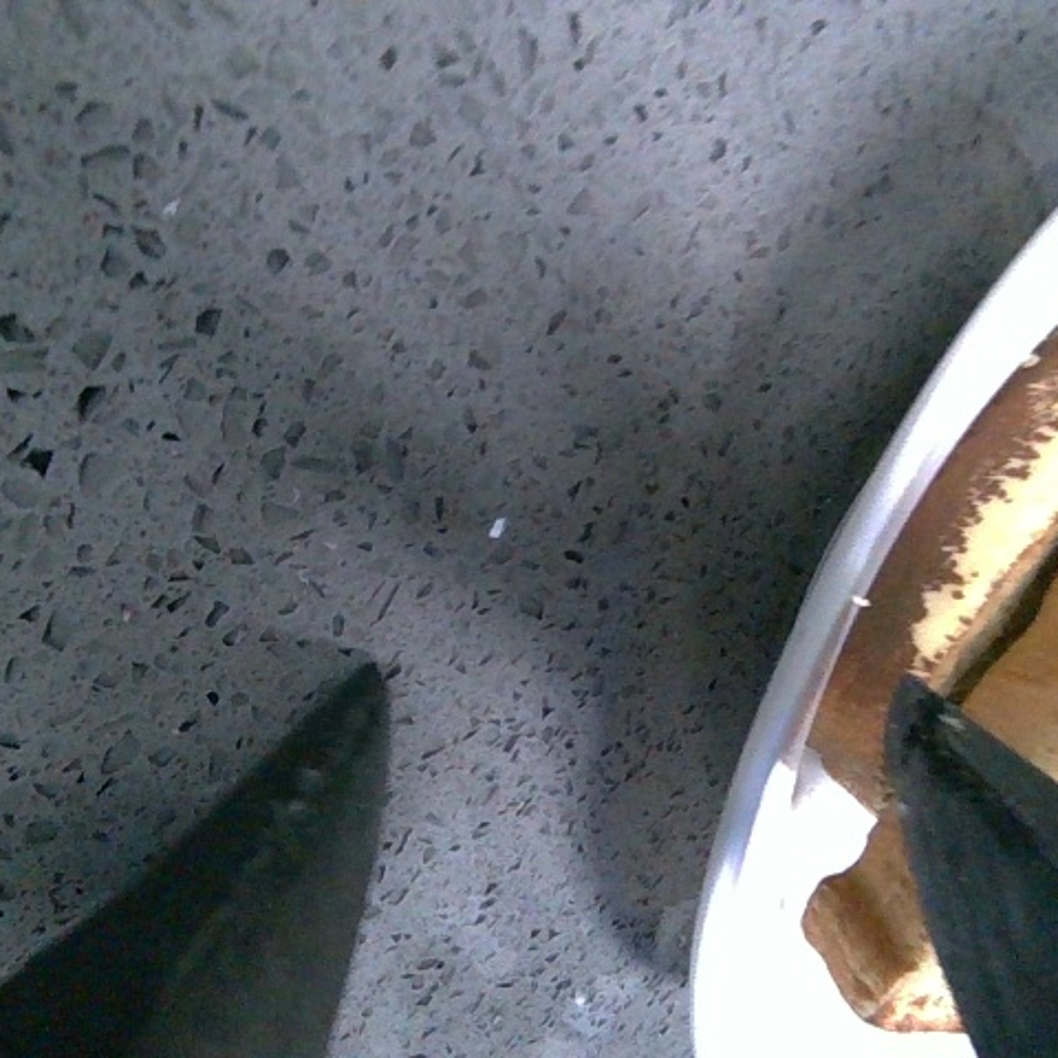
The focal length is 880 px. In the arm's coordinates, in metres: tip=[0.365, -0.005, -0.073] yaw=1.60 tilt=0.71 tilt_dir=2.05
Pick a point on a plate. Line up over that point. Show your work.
Plate: at (772, 992)
Where the gripper would land: (564, 667)
Error right in the picture ≈ 0.031 m
Error up in the picture ≈ -0.055 m
Picture right, in the arm's axes = (cos(yaw), sin(yaw)) = (cos(1.60), sin(1.60)) = (-0.029, 1.000)
Picture up, in the arm's axes = (-sin(yaw), cos(yaw)) = (-1.000, -0.029)
Move = error right × picture right + error up × picture up = 0.031 × (-0.029, 1.000) + (-0.055) × (-1.000, -0.029) = (0.054, 0.033) m
Goal = tip + move = (0.365, -0.005) + (0.054, 0.033) = (0.419, 0.028) m
Length of the move = √(0.054² + 0.033²) = 0.063 m
Lined up before moving (within 0.02 m)? 0.063 ≥ 0.02, so no
